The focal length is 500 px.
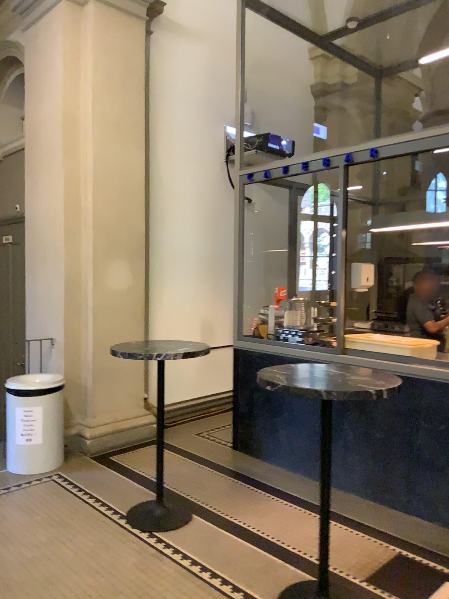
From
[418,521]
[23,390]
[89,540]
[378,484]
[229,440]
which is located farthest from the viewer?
[229,440]

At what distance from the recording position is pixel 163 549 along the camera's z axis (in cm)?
284

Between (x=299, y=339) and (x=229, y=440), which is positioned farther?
(x=229, y=440)

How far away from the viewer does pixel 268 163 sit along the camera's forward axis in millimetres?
4176

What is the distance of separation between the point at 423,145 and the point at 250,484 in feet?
8.79

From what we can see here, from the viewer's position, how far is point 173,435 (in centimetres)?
479

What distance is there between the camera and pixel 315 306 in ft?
14.5

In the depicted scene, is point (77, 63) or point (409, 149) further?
point (77, 63)

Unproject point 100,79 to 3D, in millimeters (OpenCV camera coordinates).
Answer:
(-1104, -1914, 4461)

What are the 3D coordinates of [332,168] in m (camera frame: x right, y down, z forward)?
(0.82, -0.94, 3.75)

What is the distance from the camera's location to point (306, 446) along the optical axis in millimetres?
3912

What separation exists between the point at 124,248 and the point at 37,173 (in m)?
1.07

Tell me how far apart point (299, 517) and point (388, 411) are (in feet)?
3.02

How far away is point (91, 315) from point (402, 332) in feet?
8.92

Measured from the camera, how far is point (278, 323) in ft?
14.9

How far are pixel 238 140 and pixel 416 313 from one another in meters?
2.23

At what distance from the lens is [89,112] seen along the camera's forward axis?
14.4 ft

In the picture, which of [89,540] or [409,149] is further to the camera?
[409,149]

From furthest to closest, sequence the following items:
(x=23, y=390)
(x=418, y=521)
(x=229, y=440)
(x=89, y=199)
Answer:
(x=229, y=440), (x=89, y=199), (x=23, y=390), (x=418, y=521)

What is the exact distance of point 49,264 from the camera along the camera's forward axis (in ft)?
14.9

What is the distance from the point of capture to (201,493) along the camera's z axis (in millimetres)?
3557

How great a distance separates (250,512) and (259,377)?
57.2 inches

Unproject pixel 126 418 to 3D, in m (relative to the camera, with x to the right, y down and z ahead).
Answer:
(-0.91, 1.18, 4.64)
